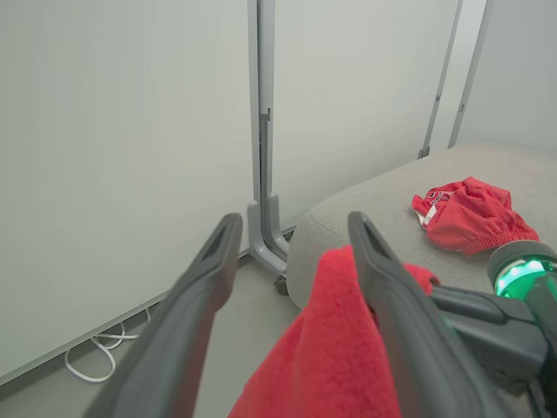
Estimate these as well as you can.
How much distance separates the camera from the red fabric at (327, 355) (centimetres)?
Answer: The camera is 10.3 cm from the red fabric at (327, 355).
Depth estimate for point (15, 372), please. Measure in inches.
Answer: Roughly 23.2 in from the viewpoint.
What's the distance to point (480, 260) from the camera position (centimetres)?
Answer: About 41.2 cm from the camera.
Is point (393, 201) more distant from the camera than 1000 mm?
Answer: No
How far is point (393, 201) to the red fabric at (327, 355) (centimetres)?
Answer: I'd say 54.4 cm.
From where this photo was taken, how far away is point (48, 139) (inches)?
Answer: Its depth is about 19.3 in.
